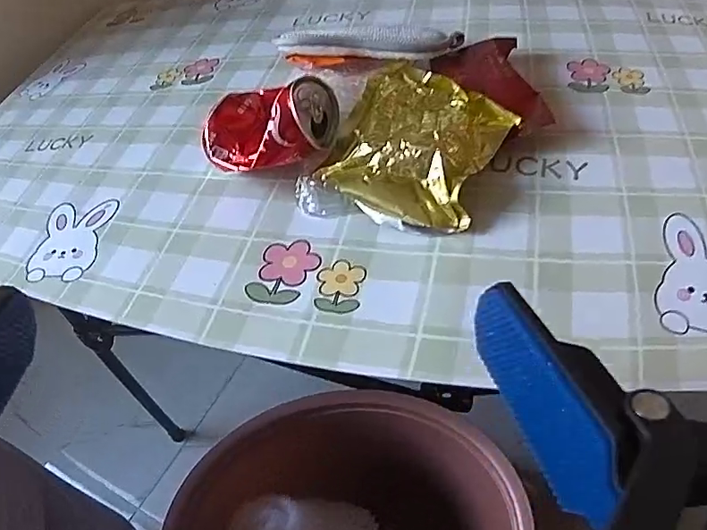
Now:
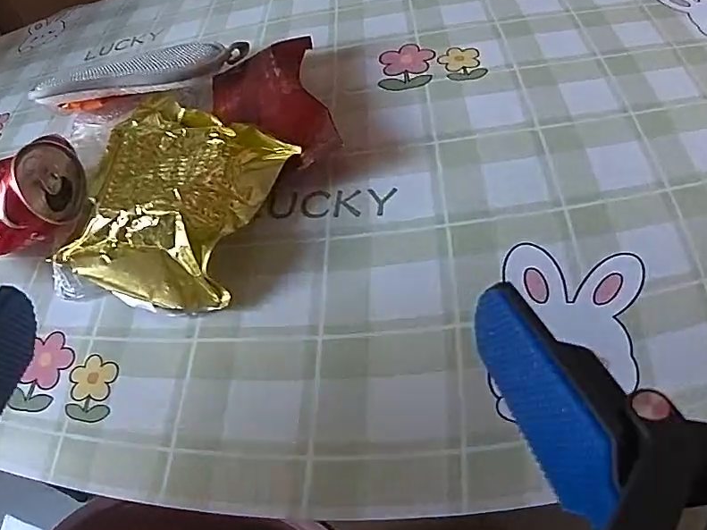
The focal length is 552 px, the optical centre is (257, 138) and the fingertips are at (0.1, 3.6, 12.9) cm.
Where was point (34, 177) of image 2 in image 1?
[304, 105]
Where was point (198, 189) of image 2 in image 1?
[450, 136]
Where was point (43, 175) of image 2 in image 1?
[311, 105]
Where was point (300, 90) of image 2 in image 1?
[517, 77]
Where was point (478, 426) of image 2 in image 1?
[649, 332]
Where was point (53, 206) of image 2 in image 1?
[315, 133]
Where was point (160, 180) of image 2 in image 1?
[414, 126]
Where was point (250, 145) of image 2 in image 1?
[482, 111]
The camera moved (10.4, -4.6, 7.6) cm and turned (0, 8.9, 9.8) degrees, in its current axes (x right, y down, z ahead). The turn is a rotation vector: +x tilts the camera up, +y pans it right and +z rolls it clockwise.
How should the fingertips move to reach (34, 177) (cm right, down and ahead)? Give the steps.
Match in image 1: (304, 105)
Lens distortion: too large to triangulate
Depth by eye ≈ 31.2 cm
Right of the camera ≈ -13.4 cm
Down from the camera ≈ 2.4 cm
From the fingertips = (right, down, depth) - fingertips = (-13.4, 2.4, 31.2) - (0.1, 3.6, 12.9) = (-13.5, -1.2, 18.3) cm
Would the fingertips close on that exact spot? no
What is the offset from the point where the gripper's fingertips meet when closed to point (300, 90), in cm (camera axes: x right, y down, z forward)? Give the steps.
Match in image 1: (517, 77)
Lens distortion: too large to triangulate
Depth by eye ≈ 34.8 cm
Right of the camera = (x - centre x) × depth / focal length = (300 - 257) × 34.8 / 552 = 2.7 cm
Down from the camera = (y - centre y) × depth / focal length = (90 - 138) × 34.8 / 552 = -3.0 cm
From the fingertips = (right, down, depth) - fingertips = (2.7, -3.0, 34.8) - (0.1, 3.6, 12.9) = (2.6, -6.6, 21.9) cm
Would the fingertips close on that exact spot? no
